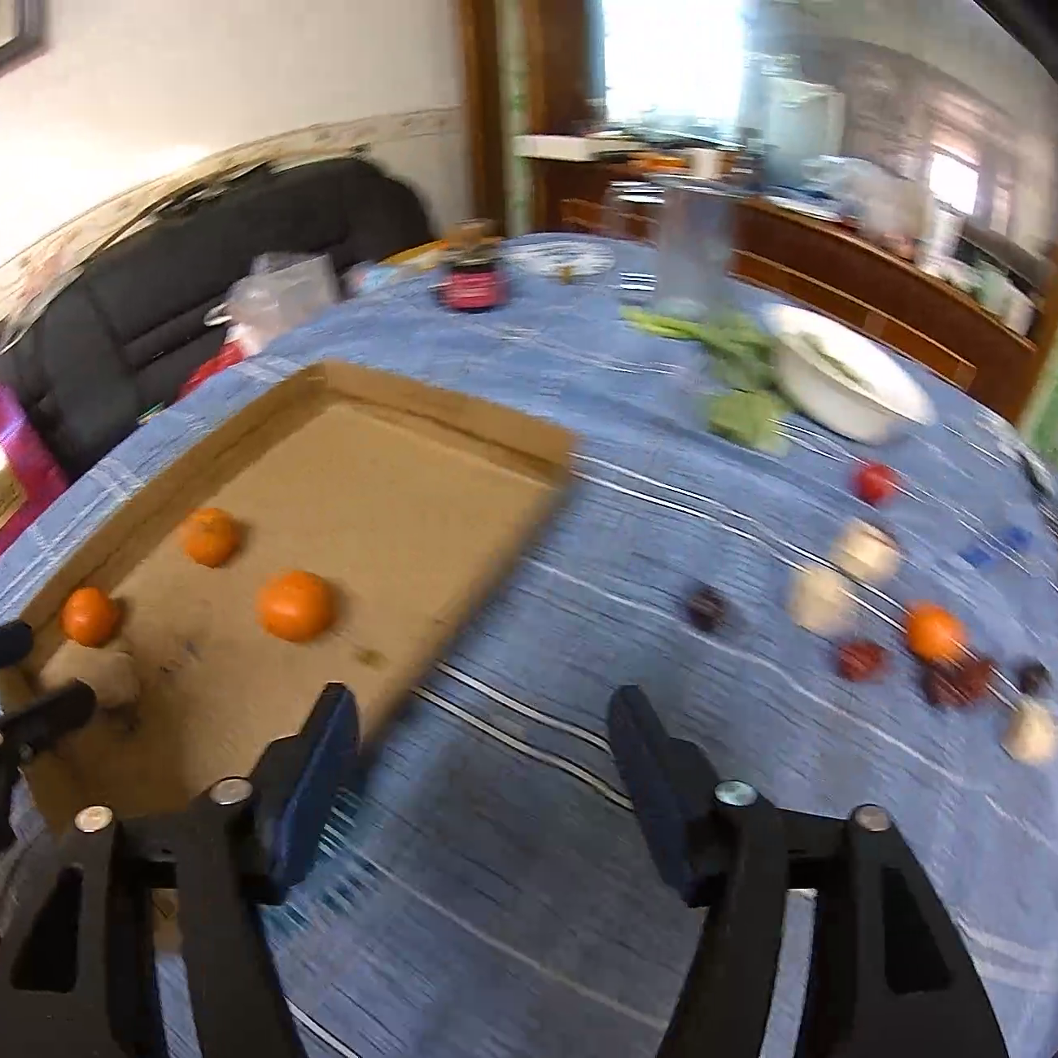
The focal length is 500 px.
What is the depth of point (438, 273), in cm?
49.3
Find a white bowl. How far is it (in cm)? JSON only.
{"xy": [869, 409], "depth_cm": 25.8}
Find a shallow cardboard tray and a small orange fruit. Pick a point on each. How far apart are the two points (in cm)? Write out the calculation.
Shallow cardboard tray: pixel (381, 483), depth ~ 28.3 cm
Small orange fruit: pixel (295, 604), depth ~ 20.3 cm
Gap across the image ~ 6.7 cm
Depth gap = 28.3 - 20.3 = 8.0 cm
Straight-line distance = sqrt(gap across the image**2 + depth gap**2) = sqrt(6.7**2 + 8.0**2) = 10.4 cm
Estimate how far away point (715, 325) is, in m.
0.382
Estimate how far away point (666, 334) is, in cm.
38.9
